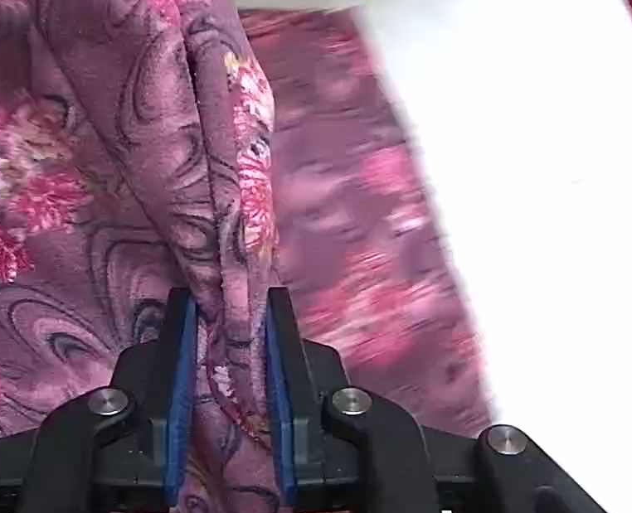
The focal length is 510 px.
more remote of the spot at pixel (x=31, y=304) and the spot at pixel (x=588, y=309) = spot at pixel (x=588, y=309)
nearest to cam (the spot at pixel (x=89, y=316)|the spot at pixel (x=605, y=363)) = spot at pixel (x=89, y=316)
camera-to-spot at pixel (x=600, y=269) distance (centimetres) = 30
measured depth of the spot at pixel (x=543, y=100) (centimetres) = 30
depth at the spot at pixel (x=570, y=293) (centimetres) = 29
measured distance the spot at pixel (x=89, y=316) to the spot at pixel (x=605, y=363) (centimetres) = 32
